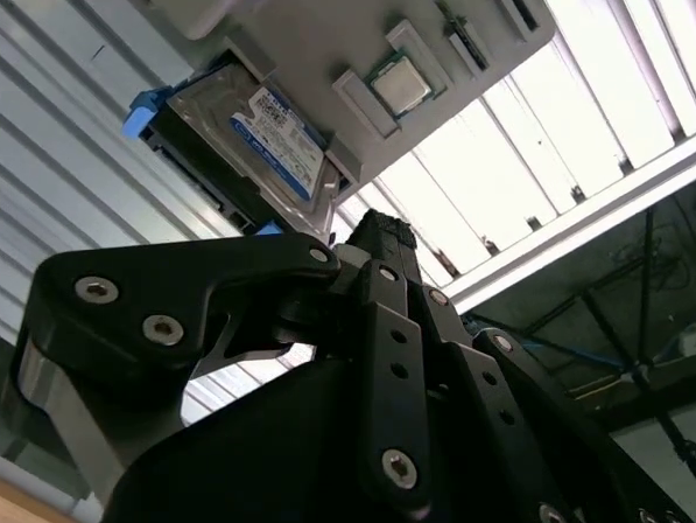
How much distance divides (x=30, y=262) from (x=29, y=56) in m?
0.191

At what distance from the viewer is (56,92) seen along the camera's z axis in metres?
0.354

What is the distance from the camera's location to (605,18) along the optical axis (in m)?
0.307

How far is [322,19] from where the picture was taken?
31.0 cm

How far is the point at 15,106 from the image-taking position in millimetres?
361

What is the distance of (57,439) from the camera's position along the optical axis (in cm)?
7.9

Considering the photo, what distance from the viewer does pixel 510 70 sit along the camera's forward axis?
31.9 centimetres

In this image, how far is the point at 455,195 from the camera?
0.379 m

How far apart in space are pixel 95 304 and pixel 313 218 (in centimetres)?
18.0

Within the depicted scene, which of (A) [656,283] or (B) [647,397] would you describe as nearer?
(B) [647,397]

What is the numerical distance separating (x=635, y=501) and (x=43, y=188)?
0.457 metres

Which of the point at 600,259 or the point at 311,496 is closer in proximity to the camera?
the point at 311,496

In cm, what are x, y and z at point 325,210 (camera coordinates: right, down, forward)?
(-1.3, -2.9, 26.8)

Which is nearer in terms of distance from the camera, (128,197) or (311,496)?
(311,496)

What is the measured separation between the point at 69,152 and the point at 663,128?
46.6 cm

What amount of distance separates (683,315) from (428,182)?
1.473 meters

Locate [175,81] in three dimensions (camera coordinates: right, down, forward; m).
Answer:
(-0.128, -0.134, 0.345)

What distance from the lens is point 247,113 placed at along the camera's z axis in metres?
0.257

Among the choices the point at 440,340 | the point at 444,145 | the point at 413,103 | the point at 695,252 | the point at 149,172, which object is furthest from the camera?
the point at 695,252

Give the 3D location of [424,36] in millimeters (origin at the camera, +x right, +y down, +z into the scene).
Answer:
(52, -151, 311)

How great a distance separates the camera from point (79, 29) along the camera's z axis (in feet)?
1.081

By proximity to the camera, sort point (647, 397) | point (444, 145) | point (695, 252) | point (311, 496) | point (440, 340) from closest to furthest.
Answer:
point (311, 496) → point (440, 340) → point (444, 145) → point (647, 397) → point (695, 252)

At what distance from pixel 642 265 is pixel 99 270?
1538 mm
